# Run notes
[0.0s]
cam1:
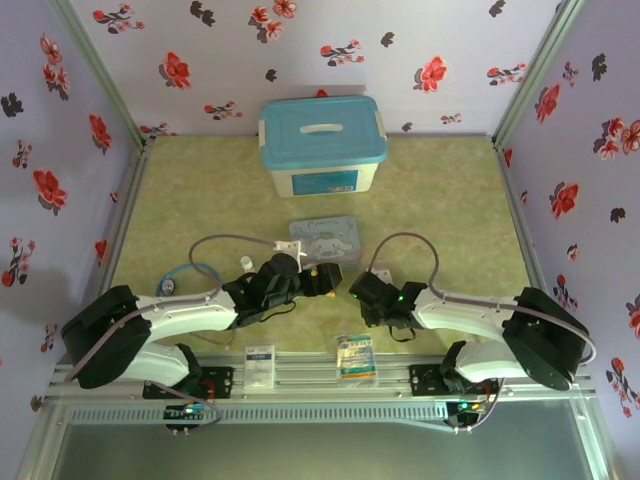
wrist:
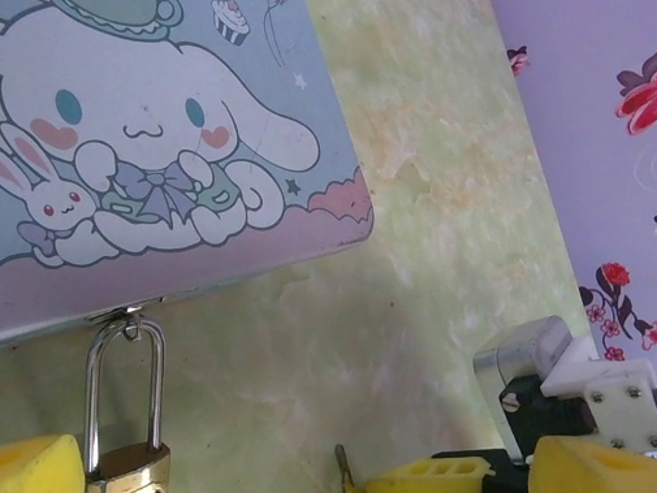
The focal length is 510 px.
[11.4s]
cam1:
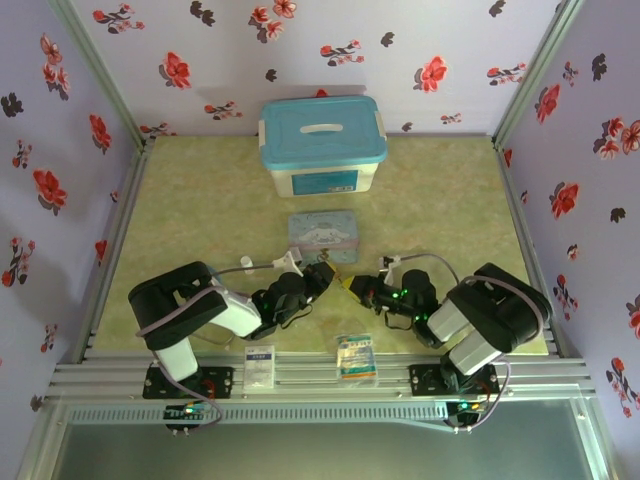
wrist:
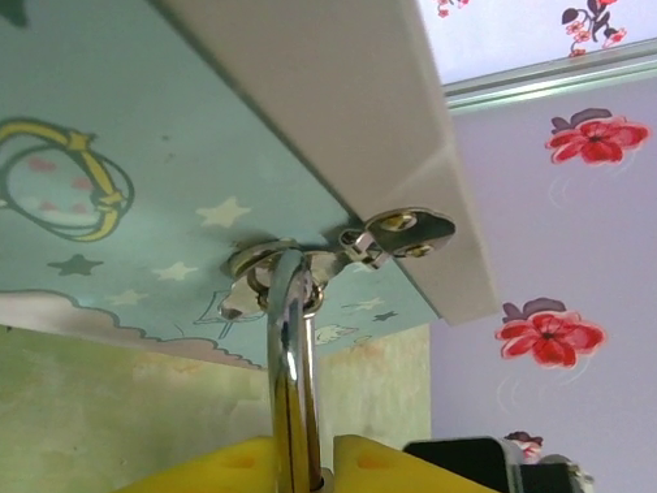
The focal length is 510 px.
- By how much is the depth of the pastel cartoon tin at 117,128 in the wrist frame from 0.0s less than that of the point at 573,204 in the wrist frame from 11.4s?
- 56.9 centimetres.
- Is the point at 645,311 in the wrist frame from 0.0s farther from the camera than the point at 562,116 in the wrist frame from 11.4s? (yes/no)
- No.
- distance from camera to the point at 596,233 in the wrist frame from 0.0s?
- 61.4 centimetres.
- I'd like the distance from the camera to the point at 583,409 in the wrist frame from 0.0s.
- 16.5 centimetres.
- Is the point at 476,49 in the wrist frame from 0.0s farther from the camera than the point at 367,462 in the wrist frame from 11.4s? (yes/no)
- Yes.
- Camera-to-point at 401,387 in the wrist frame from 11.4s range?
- 46.5 centimetres.
